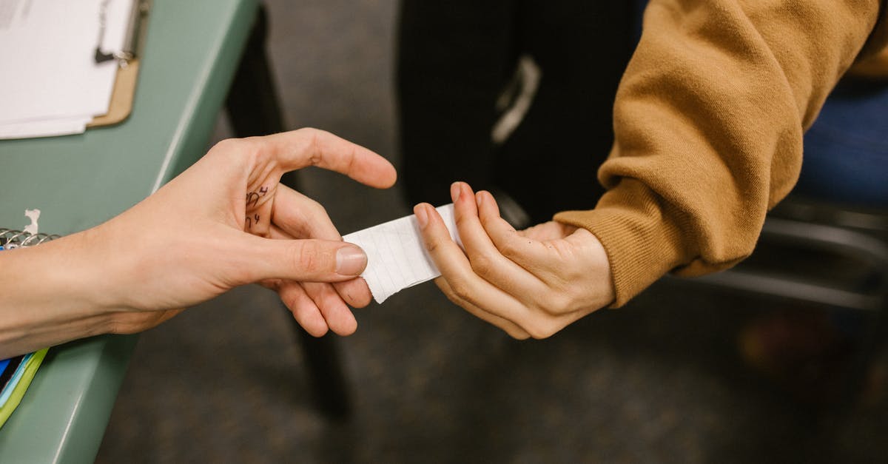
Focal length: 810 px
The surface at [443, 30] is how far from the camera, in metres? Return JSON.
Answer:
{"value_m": 0.60}
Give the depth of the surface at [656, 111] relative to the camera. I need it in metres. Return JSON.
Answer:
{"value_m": 0.48}
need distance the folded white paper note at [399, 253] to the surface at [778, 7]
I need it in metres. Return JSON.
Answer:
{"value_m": 0.26}
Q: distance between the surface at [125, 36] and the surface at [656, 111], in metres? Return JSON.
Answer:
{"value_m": 0.32}
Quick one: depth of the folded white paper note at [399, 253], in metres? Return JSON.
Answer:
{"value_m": 0.48}
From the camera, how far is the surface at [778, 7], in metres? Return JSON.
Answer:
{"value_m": 0.47}
